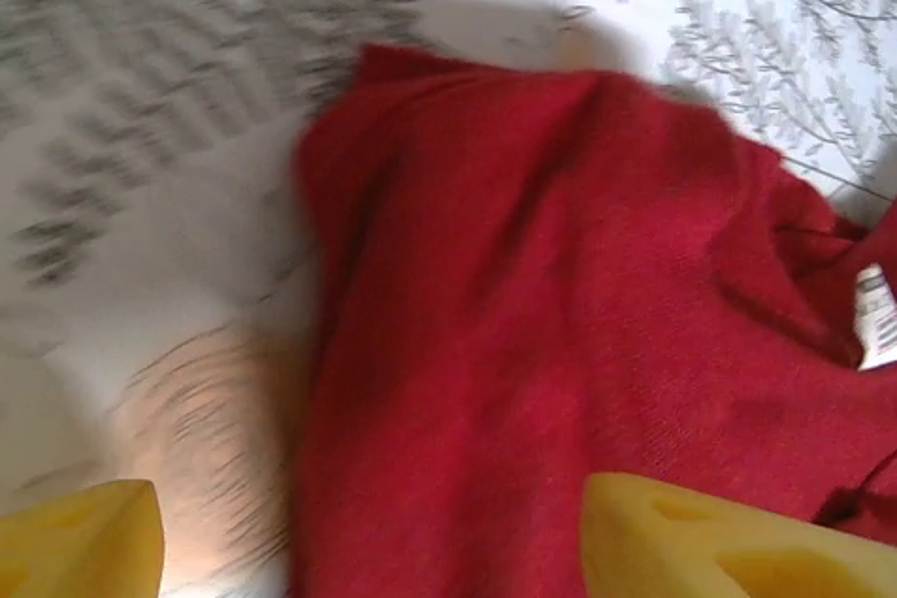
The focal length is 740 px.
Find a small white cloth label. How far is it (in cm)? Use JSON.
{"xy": [880, 325], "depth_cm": 15.9}
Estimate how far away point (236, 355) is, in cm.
11.1
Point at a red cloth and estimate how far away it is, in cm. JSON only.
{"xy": [579, 278], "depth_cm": 12.2}
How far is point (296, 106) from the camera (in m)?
0.113
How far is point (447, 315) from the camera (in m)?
0.112
